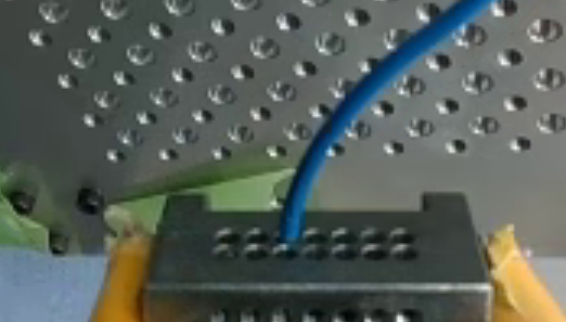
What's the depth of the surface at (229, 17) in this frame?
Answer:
Approximately 28.3 cm.
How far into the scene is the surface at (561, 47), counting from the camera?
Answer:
Approximately 27.2 cm.
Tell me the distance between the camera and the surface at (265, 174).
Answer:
Approximately 34.7 cm.
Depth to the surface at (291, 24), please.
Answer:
Approximately 28.4 cm.
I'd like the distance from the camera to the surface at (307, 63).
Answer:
Approximately 29.9 cm.
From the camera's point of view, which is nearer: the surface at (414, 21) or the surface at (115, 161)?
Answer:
The surface at (414, 21).
